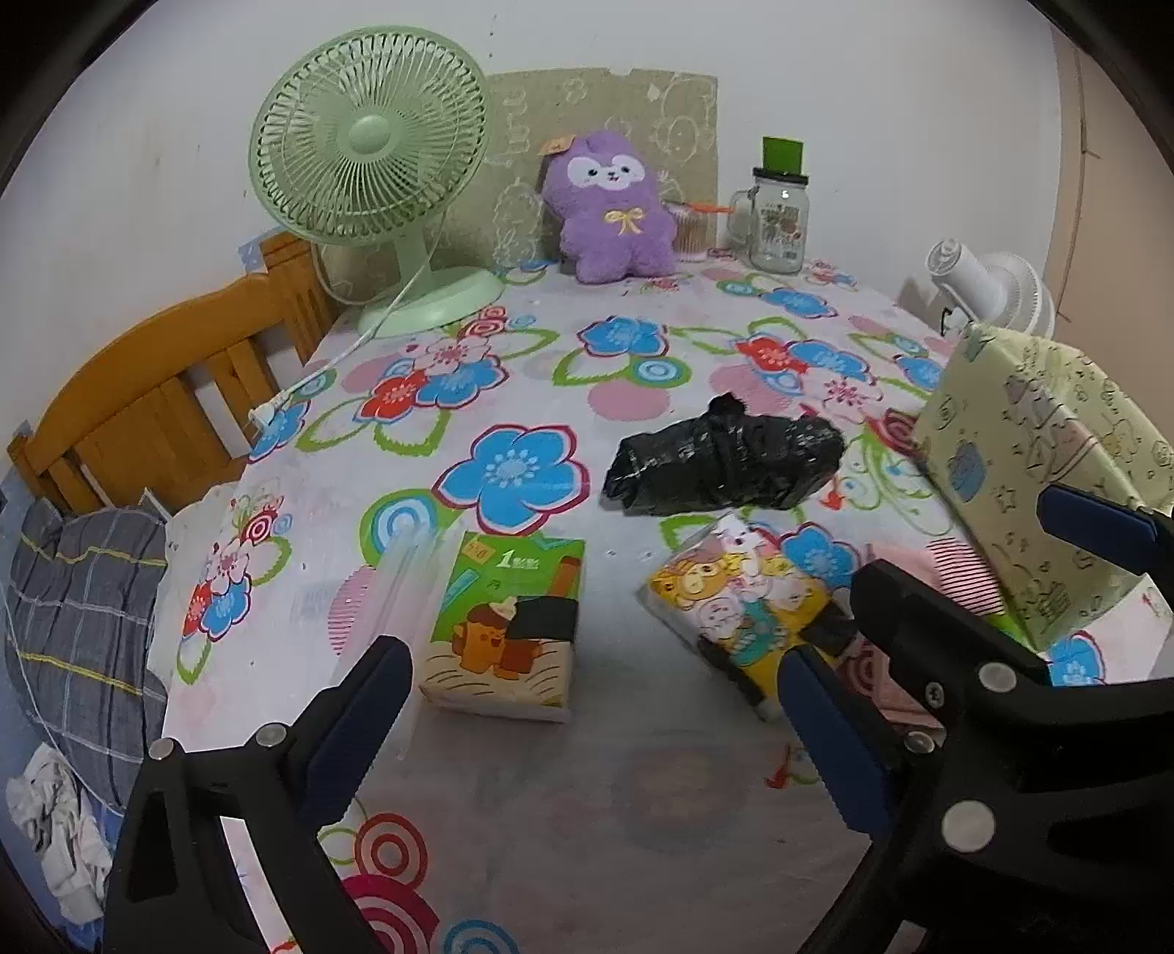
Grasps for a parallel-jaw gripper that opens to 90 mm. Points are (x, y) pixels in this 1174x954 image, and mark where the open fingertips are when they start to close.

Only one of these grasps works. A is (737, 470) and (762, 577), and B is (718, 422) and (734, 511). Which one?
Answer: B

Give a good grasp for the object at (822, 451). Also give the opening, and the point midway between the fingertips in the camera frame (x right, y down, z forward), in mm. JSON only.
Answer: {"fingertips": [[668, 422], [682, 534]], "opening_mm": 78, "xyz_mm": [39, -20, 211]}

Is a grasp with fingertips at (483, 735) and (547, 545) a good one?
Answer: Yes

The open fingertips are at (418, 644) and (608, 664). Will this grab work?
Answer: Yes

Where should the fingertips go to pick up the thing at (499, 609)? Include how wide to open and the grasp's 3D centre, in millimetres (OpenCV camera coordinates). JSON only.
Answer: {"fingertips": [[432, 622], [609, 638]], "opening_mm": 74, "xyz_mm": [-30, 47, 174]}

